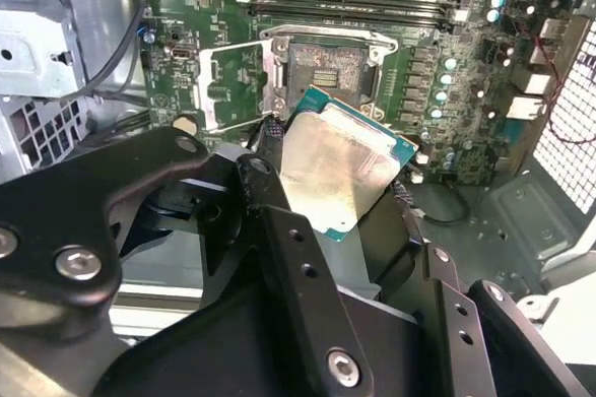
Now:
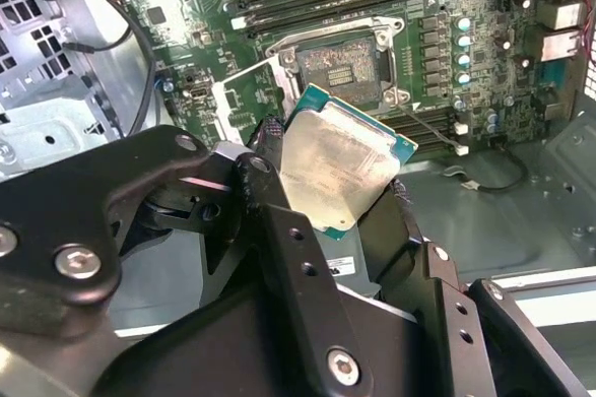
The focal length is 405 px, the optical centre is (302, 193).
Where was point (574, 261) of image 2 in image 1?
hidden
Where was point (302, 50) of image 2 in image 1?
[296, 42]
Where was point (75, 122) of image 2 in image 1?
[43, 44]
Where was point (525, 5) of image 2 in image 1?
[505, 63]
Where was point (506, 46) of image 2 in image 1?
[479, 94]
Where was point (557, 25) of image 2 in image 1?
[527, 90]
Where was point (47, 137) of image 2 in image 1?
[3, 51]
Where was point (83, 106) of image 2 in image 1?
[58, 29]
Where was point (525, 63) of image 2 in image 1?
[491, 115]
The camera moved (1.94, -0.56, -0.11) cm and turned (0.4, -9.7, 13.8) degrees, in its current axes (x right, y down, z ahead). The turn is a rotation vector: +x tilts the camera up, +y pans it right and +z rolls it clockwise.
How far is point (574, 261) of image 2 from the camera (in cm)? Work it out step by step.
In image 1: hidden, so can't triangulate
Estimated depth ≈ 23.4 cm
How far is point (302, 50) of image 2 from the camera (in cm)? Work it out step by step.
In image 1: (296, 42)
Lens distortion: small
Corrected for the turn = (296, 42) rotated by (-0.4, 9.7, -13.8) degrees = (328, 42)
Parallax in x = 328 - 302 = 26 px
Pixels from centre = 328 - 302 = 26 px
Depth = (focal length * move right - pixels from centre * move ahead) / parallax = (405 * 1.94 - 26 * (-0.11)) / 26 = (785.7 - (-2.86)) / 26 = 788.56 / 26 = 30.3 cm
